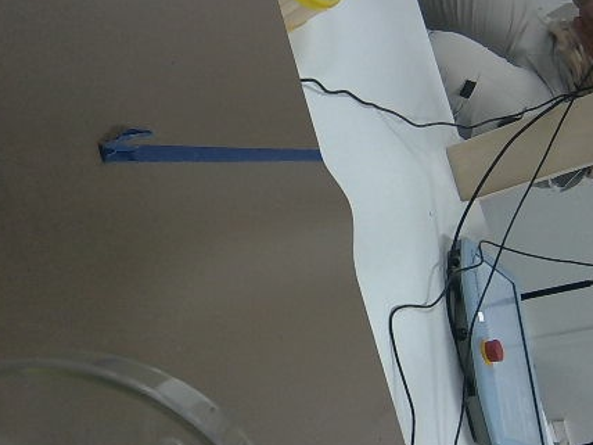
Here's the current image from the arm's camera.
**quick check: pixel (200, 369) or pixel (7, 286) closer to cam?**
Of pixel (7, 286) and pixel (200, 369), the one nearer the lens is pixel (7, 286).

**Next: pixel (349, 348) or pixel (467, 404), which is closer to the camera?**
Between pixel (349, 348) and pixel (467, 404), the lens is nearest to pixel (349, 348).

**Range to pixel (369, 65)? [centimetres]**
The camera is separated from pixel (369, 65) by 91.8 cm.

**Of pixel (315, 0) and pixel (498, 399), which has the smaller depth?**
Between pixel (315, 0) and pixel (498, 399), the one closer to the camera is pixel (315, 0).

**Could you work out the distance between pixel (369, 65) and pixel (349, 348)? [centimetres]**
The distance separating pixel (369, 65) and pixel (349, 348) is roughly 55.6 cm.

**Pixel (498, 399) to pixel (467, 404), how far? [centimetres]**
A straight line from pixel (498, 399) to pixel (467, 404) would be 4.4 cm long.

